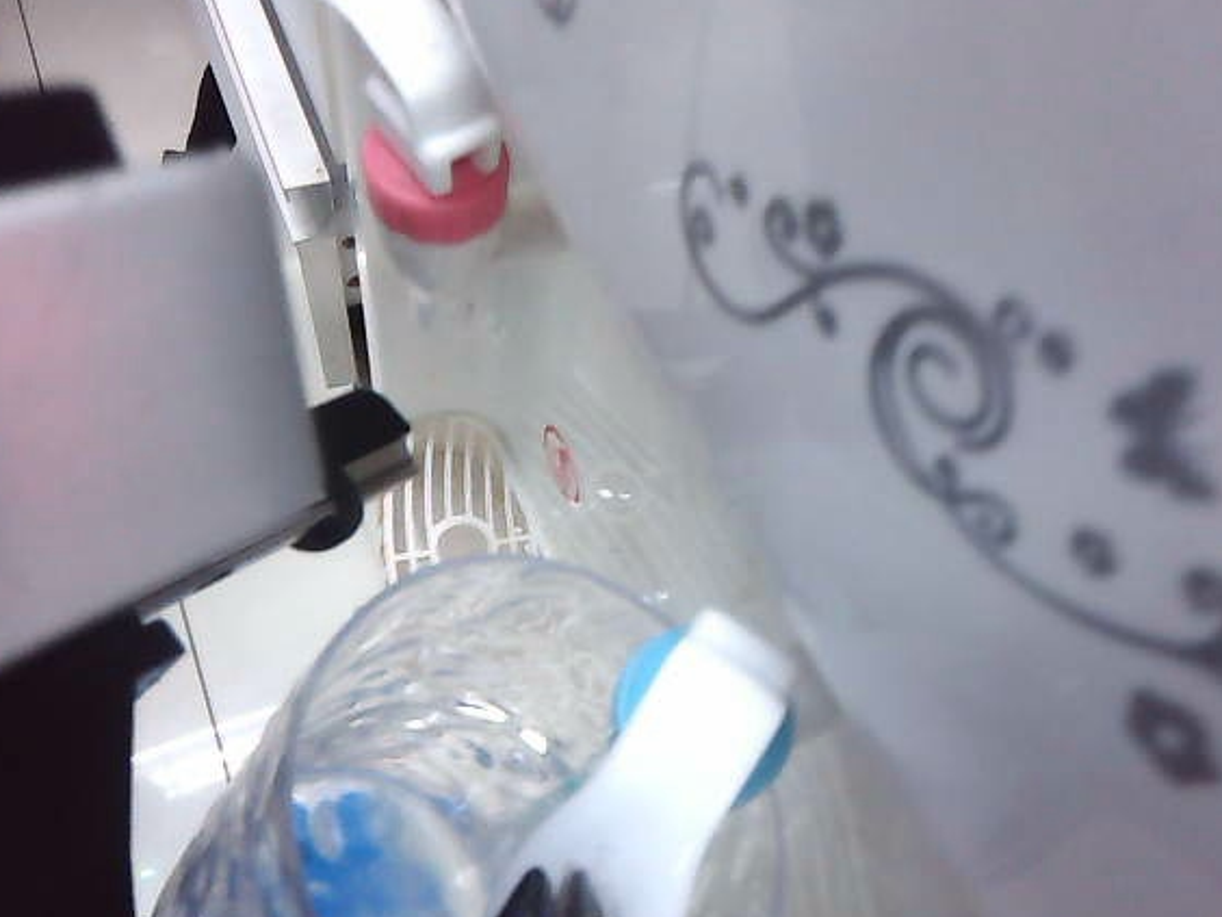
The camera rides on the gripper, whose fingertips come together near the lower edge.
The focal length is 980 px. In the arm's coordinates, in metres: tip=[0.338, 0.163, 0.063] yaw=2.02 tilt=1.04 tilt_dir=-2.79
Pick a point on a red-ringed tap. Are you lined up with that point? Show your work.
Red-ringed tap: pixel (430, 200)
Where the gripper would land, going straight down: (541, 881)
Gap right in the picture: about -0.024 m
Gap up in the picture: about 0.108 m
Picture right, in the arm's axes = (cos(yaw), sin(yaw)) = (cos(2.02), sin(2.02)) = (-0.434, 0.901)
Picture up, in the arm's axes = (-sin(yaw), cos(yaw)) = (-0.901, -0.434)
Move = gap right * picture right + gap up * picture up = -0.024 * (-0.434, 0.901) + 0.108 * (-0.901, -0.434) = (-0.087, -0.068) m
New position = tip + move = (0.338, 0.163) + (-0.087, -0.068) = (0.251, 0.095) m
Length of the move = sqrt((-0.087)^2 + (-0.068)^2) = 0.110 m
Lined up (within 0.02 m)? 0.110 >= 0.02, so no
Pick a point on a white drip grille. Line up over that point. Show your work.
White drip grille: pixel (449, 497)
Where the gripper would land, going straight down: (541, 881)
Gap right in the picture: about -0.025 m
Gap up in the picture: about 0.153 m
Picture right, in the arm's axes = (cos(yaw), sin(yaw)) = (cos(2.02), sin(2.02)) = (-0.434, 0.901)
Picture up, in the arm's axes = (-sin(yaw), cos(yaw)) = (-0.901, -0.434)
Move = gap right * picture right + gap up * picture up = -0.025 * (-0.434, 0.901) + 0.153 * (-0.901, -0.434) = (-0.127, -0.089) m
New position = tip + move = (0.338, 0.163) + (-0.127, -0.089) = (0.211, 0.074) m
Length of the move = sqrt((-0.127)^2 + (-0.089)^2) = 0.155 m
Lined up before moving (within 0.02 m)? 0.155 >= 0.02, so no
